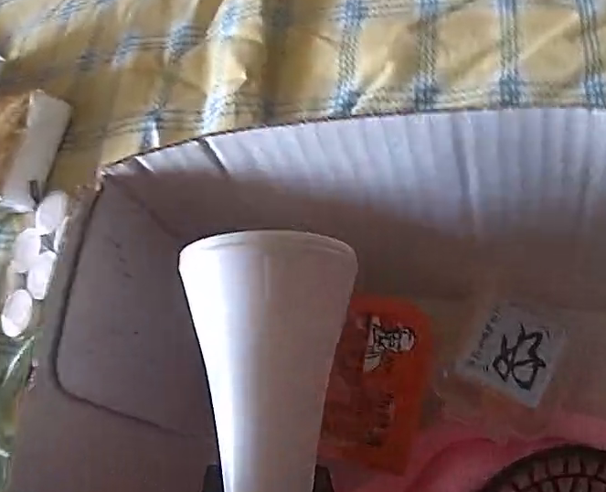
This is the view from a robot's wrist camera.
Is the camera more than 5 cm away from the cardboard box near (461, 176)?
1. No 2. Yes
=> 2
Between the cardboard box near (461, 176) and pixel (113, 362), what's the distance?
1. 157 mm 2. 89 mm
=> 2
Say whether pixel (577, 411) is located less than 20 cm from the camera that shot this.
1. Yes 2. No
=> 1
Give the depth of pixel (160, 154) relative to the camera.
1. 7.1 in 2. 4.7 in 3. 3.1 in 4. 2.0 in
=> 2
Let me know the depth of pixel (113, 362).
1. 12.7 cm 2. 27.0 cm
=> 1
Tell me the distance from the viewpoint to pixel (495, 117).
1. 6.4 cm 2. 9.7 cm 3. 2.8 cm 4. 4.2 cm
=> 2
